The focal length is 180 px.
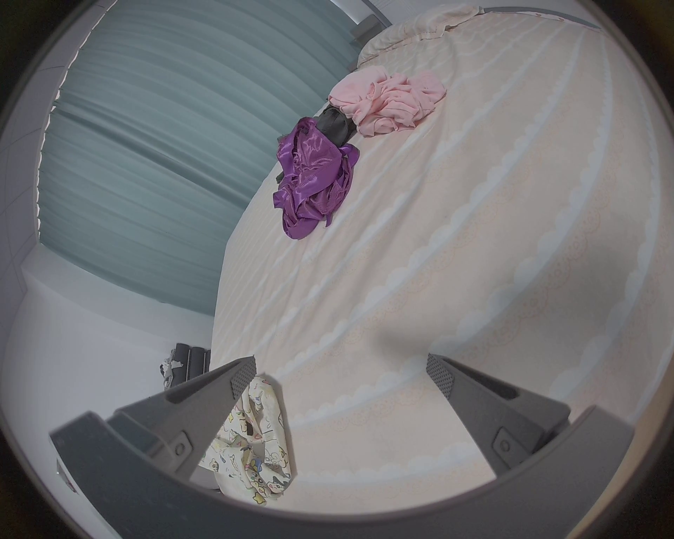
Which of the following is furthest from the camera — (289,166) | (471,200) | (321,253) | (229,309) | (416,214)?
(229,309)

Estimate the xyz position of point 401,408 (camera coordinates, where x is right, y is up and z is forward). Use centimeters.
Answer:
(5.3, -11.5, 12.3)

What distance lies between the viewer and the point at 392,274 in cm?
17.9

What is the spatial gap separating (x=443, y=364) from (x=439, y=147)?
0.239m

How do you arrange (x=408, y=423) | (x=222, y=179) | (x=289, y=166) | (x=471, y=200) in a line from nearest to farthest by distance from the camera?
(x=408, y=423)
(x=471, y=200)
(x=289, y=166)
(x=222, y=179)

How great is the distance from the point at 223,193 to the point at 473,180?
5.428 feet

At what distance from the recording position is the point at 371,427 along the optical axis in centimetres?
13.2

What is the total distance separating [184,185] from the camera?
110.4 cm

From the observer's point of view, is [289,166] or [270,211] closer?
[289,166]

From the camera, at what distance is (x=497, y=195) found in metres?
0.122

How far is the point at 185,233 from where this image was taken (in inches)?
53.37

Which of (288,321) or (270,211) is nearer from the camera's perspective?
(288,321)

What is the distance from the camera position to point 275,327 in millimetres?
307

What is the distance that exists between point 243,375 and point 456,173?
0.807 feet

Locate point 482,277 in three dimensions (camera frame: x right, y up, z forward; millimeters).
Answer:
(112, -5, 117)

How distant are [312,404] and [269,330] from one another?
0.172 m

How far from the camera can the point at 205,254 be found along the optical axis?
1.572 metres

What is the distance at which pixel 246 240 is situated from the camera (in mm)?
739

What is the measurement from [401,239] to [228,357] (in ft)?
1.768

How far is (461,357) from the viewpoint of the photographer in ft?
0.358

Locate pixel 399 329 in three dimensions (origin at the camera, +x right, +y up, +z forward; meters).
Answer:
(0.056, -0.053, 0.153)

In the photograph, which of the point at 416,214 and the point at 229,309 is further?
the point at 229,309

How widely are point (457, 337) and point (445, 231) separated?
0.094 metres
